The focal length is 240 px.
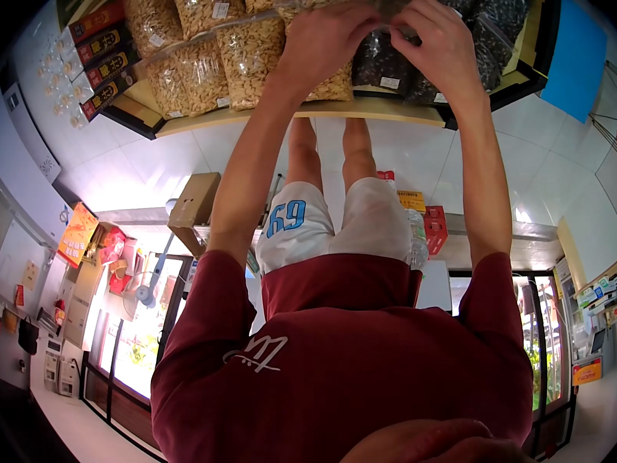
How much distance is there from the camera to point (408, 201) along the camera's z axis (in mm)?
1528

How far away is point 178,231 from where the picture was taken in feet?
5.052

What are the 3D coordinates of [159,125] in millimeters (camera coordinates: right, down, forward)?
(-473, -339, 587)

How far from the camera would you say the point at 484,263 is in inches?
11.31

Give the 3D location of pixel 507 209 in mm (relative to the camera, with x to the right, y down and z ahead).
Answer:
(292, -38, 258)

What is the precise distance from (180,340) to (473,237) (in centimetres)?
42.6

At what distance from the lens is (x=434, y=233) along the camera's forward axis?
1.505 m

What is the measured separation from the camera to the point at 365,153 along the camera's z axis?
791 millimetres

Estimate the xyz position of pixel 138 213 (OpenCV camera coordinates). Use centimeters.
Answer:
(-211.9, -24.9, 238.6)

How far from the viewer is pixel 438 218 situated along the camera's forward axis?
1.581m

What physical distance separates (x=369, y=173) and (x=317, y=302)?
1.461 ft

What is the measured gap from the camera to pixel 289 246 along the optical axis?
1.885ft

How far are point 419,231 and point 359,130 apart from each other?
32.01 inches

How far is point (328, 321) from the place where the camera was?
303 mm

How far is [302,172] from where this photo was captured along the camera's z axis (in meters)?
0.686

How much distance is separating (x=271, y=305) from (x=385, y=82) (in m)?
0.566
